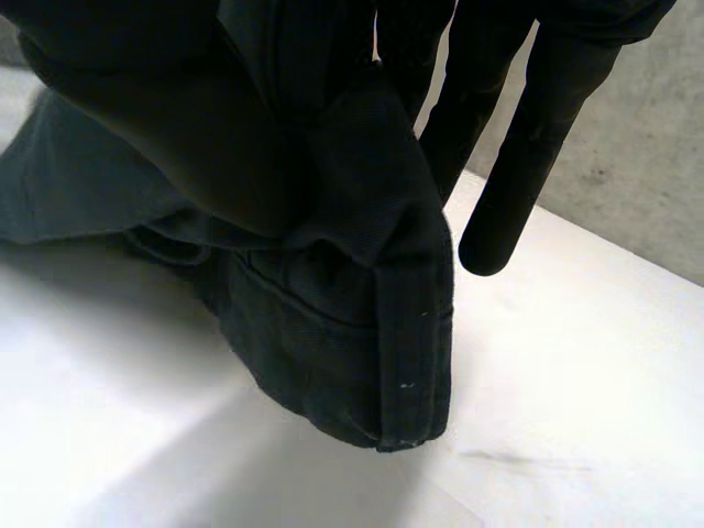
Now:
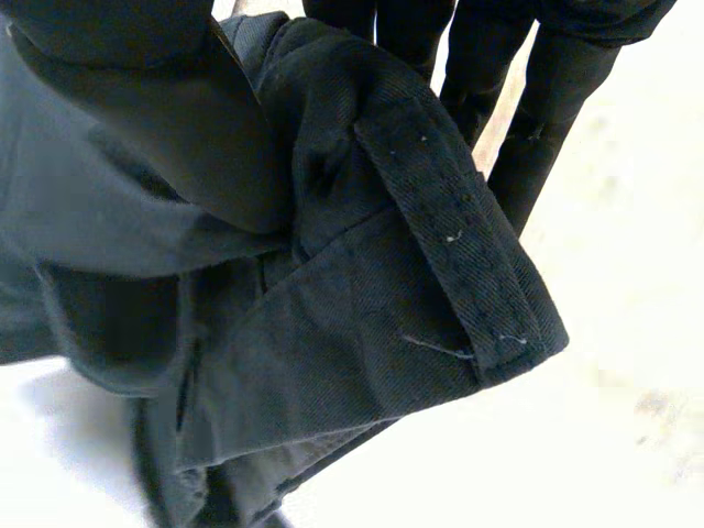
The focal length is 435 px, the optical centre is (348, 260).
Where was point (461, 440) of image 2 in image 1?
[564, 240]
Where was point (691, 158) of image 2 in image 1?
out of view
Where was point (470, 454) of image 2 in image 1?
[576, 251]
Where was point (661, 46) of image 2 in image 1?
out of view
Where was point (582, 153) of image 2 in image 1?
out of view
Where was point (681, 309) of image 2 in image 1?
out of view
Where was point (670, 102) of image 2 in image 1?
out of view
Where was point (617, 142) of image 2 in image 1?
out of view
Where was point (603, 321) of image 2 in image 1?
out of view
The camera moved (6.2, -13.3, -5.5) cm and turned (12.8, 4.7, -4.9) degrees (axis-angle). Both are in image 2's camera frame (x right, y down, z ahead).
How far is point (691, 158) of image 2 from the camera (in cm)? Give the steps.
Same point in image 1: out of view, so can't triangulate
Depth: about 54.9 cm
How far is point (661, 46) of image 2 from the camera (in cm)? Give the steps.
Same point in image 1: out of view, so can't triangulate
Depth: about 55.4 cm
